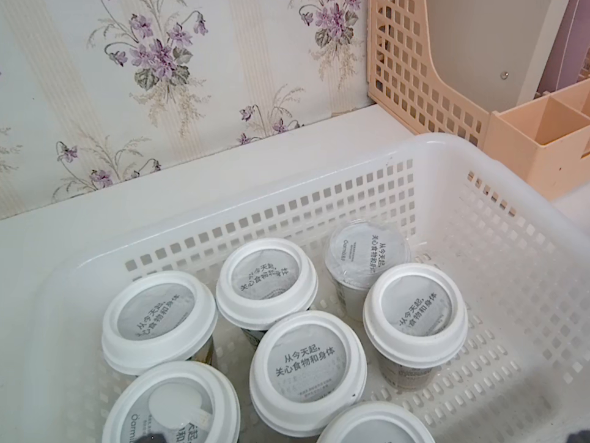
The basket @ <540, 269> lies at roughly 11.7 in from the camera.
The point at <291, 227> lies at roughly 13.8 in from the camera.
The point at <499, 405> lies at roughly 11.5 in from the camera.
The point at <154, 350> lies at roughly 10.6 in from the camera.
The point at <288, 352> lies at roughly 10.4 in from the camera.
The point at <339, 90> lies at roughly 24.9 in from the camera.
